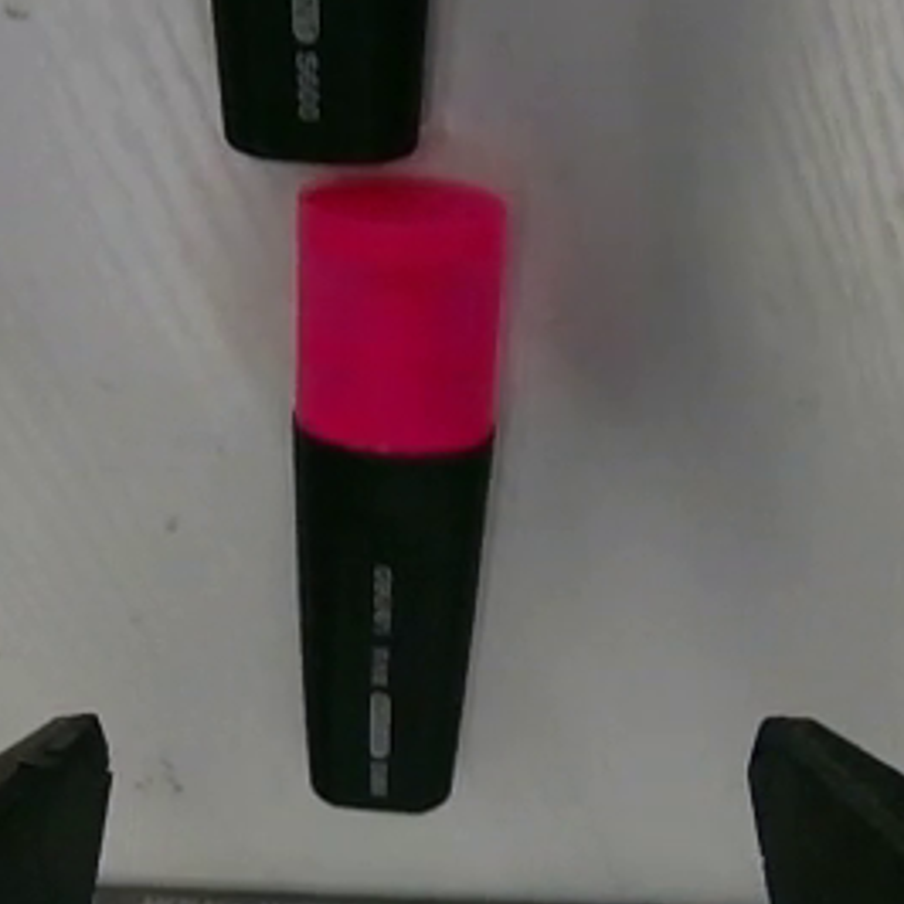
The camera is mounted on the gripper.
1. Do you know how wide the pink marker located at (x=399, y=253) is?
2.7 centimeters
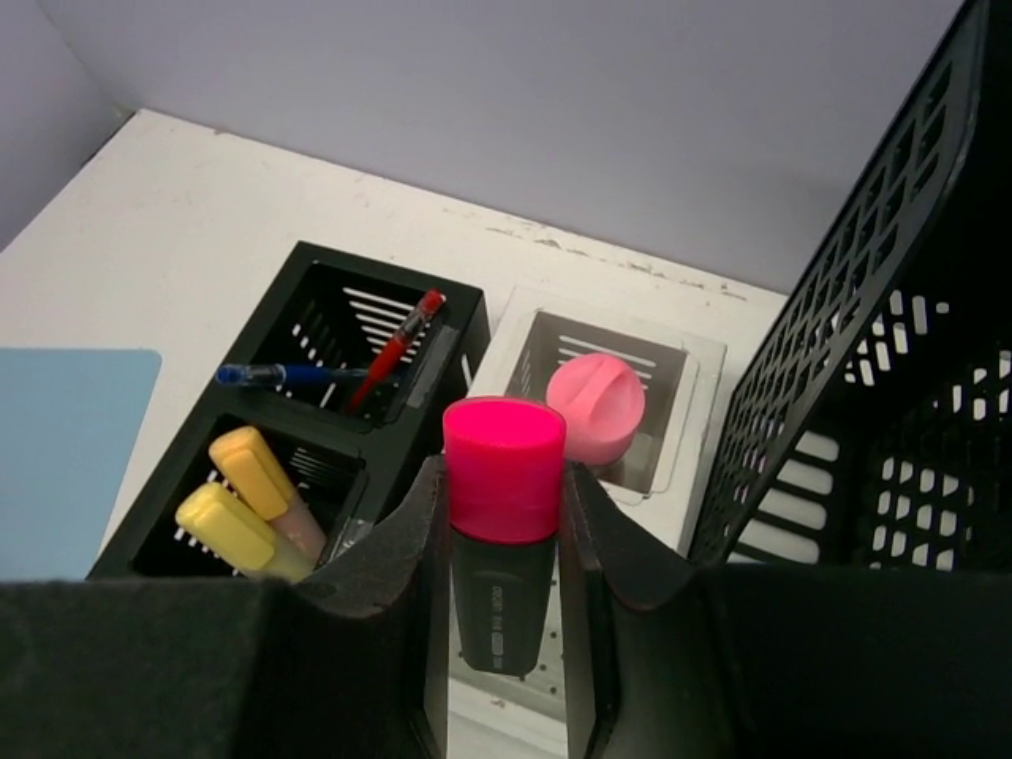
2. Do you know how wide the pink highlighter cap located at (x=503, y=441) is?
2.4 centimeters
